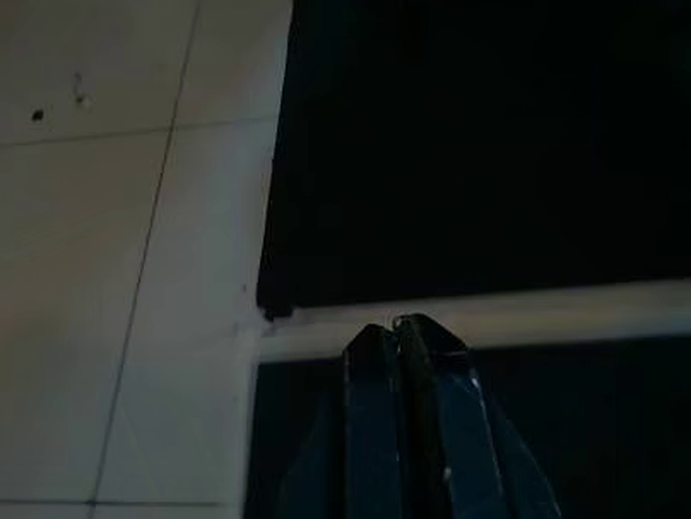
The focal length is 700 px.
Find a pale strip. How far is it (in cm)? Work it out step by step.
Location: (563, 310)
Opposite edges: (569, 289), (573, 341)
Span in pixels = sqrt((573 - 569)**2 + (341 - 289)**2) = 52 px
Actual span ~ 6.2 cm
Distance = focal length * actual span / span in pixels = 700 * 6.2 / 52 = 83.5 cm
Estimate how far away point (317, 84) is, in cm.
104.3
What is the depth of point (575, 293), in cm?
81.7
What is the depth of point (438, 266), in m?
0.856
